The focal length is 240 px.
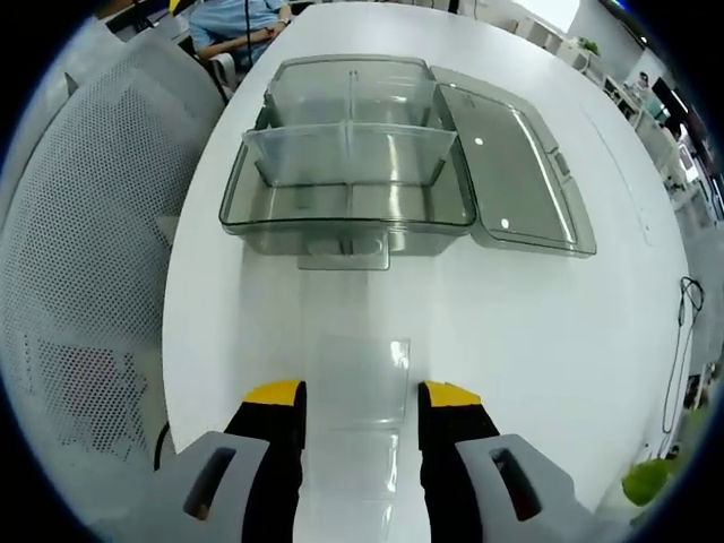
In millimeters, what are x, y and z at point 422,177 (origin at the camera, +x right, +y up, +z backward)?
(38, 64, -140)

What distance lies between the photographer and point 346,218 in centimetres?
9.0

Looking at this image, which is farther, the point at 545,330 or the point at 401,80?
the point at 401,80

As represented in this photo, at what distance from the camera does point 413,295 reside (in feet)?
0.432

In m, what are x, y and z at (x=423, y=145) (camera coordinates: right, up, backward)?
(0.032, 0.069, -0.110)

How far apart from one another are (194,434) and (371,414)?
125mm

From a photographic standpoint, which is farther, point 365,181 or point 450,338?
point 365,181

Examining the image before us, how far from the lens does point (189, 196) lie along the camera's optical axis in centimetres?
14.7

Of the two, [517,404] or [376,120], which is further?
[376,120]

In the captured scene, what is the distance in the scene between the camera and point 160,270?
0.448 feet

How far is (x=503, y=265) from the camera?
0.449 feet

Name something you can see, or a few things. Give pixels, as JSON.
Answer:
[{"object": "clear divider", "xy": [359, 378]}, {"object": "mesh chair", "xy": [102, 227]}]

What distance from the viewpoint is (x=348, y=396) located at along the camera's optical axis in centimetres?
11.8

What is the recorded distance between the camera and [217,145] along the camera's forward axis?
0.159 m

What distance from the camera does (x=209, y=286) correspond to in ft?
0.428

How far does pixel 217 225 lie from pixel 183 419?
139mm

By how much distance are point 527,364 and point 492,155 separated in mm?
140

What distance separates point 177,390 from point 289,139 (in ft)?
0.568
